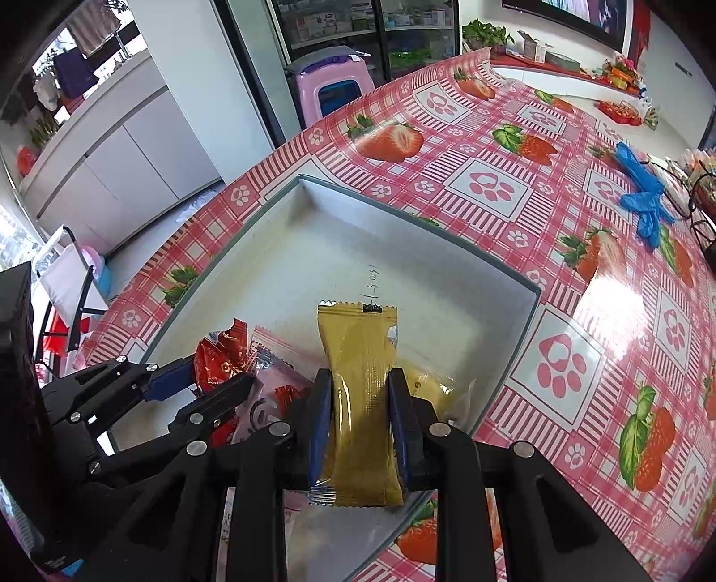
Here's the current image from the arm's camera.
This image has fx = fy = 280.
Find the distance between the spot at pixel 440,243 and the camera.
17.3 centimetres
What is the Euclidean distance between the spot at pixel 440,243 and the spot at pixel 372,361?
9.8 centimetres
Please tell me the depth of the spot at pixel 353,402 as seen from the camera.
10.7 centimetres
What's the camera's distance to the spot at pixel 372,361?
11.6 centimetres
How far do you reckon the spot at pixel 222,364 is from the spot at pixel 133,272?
142.0 centimetres
